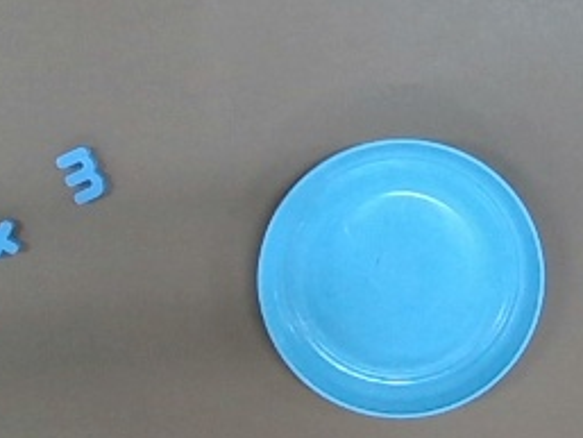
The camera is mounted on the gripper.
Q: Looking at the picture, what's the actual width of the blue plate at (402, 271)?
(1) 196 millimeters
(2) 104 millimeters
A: (1) 196 millimeters
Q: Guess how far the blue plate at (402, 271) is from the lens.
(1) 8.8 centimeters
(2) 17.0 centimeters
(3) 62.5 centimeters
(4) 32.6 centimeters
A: (3) 62.5 centimeters
